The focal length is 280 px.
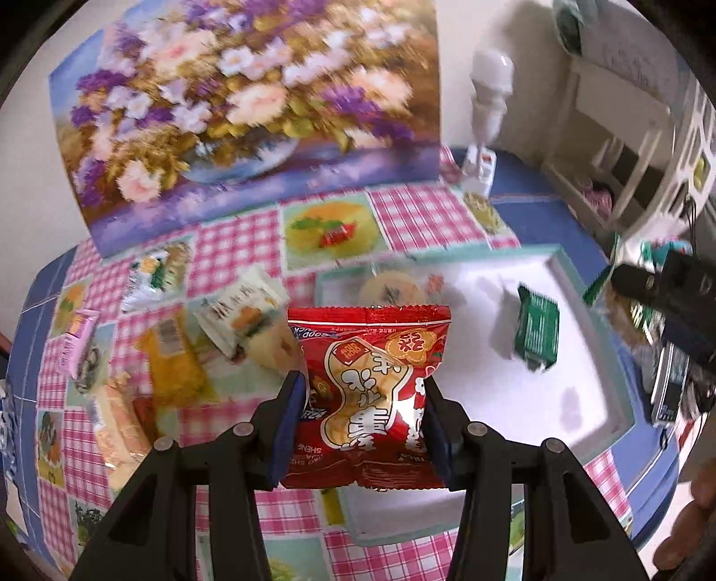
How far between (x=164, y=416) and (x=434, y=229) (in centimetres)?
37.2

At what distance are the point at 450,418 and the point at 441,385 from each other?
148 millimetres

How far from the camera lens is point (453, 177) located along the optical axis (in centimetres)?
38.4

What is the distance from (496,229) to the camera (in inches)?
12.64

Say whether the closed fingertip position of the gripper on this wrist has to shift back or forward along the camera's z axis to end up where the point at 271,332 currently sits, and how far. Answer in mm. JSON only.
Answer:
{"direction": "forward", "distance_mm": 85}

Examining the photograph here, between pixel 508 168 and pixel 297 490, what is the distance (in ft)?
1.889

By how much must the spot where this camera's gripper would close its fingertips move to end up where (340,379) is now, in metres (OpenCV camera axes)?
(-0.006, -0.007, -0.027)

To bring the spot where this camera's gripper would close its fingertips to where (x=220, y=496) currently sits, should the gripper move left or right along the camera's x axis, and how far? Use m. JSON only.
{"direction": "left", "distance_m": 0.032}

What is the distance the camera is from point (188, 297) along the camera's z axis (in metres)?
0.280

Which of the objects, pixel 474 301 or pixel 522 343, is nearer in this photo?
pixel 522 343

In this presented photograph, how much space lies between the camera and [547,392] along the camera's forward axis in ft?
0.684

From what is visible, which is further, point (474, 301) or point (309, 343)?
point (474, 301)

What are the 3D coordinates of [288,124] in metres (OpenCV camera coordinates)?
(-0.086, -0.232, 0.285)

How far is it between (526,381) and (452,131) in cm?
44.5

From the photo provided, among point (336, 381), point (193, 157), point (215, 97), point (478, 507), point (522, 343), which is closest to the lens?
point (478, 507)

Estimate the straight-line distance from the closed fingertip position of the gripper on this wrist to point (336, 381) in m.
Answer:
0.028

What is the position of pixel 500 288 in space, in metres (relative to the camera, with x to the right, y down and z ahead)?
(0.157, -0.020, 0.272)

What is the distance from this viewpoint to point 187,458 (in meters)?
0.063

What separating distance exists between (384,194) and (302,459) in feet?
1.147

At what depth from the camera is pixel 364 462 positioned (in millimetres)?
92

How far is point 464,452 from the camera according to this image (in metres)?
0.069

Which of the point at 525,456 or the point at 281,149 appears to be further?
the point at 281,149

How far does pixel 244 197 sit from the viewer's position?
34.1 cm

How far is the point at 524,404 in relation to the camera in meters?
0.206

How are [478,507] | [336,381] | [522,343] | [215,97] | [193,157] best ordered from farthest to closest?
1. [193,157]
2. [215,97]
3. [522,343]
4. [336,381]
5. [478,507]

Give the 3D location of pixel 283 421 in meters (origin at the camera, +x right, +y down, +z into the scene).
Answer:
(-0.024, 0.038, 0.082)

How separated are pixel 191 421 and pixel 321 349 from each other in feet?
0.643
